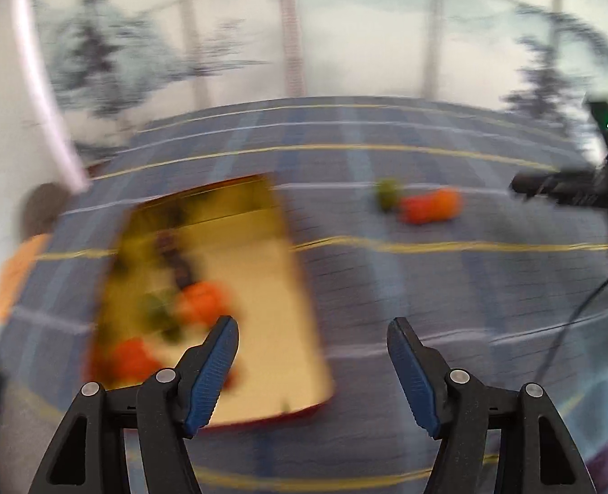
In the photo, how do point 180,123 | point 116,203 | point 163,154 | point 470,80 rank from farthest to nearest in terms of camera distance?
point 470,80
point 180,123
point 163,154
point 116,203

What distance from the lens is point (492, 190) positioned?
0.33 metres

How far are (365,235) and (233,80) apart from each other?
1.01m

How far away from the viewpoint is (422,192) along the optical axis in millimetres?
327

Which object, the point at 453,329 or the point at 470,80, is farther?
the point at 470,80

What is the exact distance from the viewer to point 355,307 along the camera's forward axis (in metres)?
0.22

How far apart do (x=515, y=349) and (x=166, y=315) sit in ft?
0.98

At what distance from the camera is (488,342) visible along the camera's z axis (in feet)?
0.61

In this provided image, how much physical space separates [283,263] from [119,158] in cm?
50.5

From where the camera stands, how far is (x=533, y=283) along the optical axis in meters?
0.22

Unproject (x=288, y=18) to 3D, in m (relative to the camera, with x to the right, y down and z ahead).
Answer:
(-0.059, -0.765, 0.697)

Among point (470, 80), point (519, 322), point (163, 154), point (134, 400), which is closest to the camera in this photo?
point (134, 400)

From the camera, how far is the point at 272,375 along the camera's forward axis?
19.0cm

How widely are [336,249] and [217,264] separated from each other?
119 millimetres

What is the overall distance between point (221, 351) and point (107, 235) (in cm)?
33.7

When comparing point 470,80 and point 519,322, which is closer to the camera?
point 519,322

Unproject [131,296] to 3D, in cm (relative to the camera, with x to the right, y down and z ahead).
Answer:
(-17.7, 5.1, 24.2)

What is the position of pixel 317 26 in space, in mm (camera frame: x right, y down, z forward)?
(41, -735, 712)

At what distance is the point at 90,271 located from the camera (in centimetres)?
27.3

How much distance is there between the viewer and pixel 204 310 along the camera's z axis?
20.2 cm

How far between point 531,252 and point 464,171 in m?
0.17

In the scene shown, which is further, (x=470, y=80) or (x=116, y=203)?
(x=470, y=80)

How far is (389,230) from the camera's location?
282 mm
